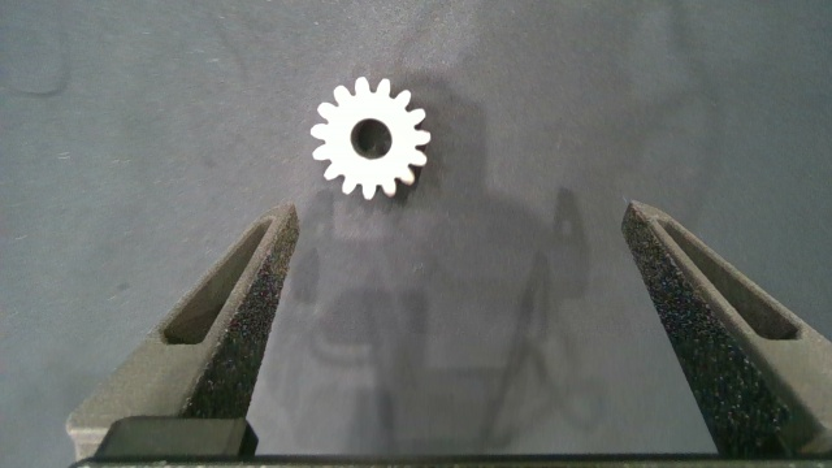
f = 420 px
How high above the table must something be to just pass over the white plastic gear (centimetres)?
about 2.6 cm

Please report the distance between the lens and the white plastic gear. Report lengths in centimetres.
about 14.7 cm

